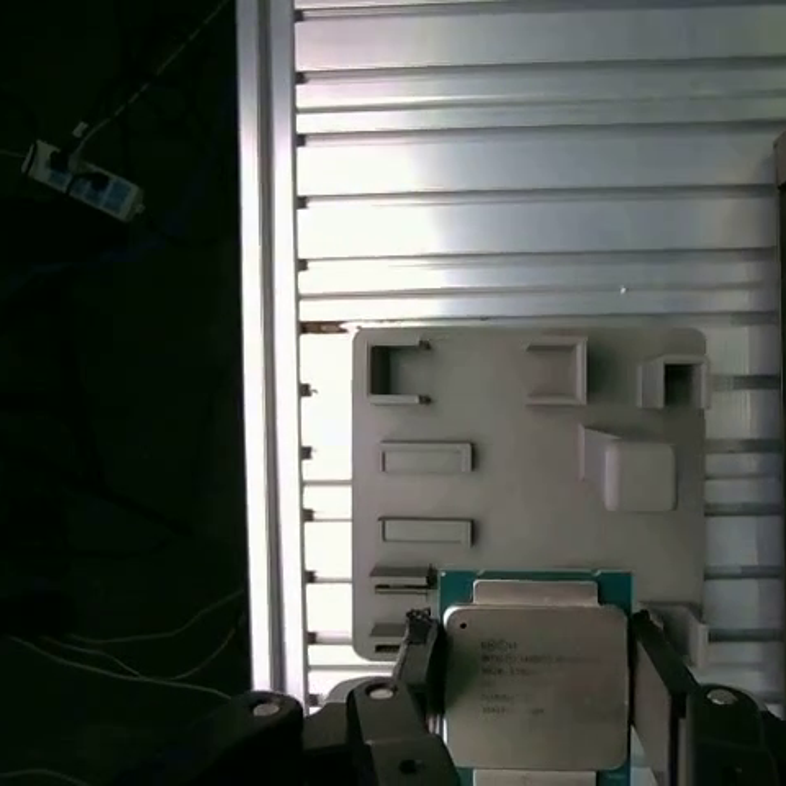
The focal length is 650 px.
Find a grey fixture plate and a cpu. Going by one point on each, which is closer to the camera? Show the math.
Grey fixture plate: at (513, 428), depth ≈ 39.6 cm
Cpu: at (536, 688), depth ≈ 14.8 cm
Compare the depths: 14.8 < 39.6
Closer: cpu
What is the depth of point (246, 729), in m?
0.097
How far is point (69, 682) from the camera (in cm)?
126.2
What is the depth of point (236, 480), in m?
1.229
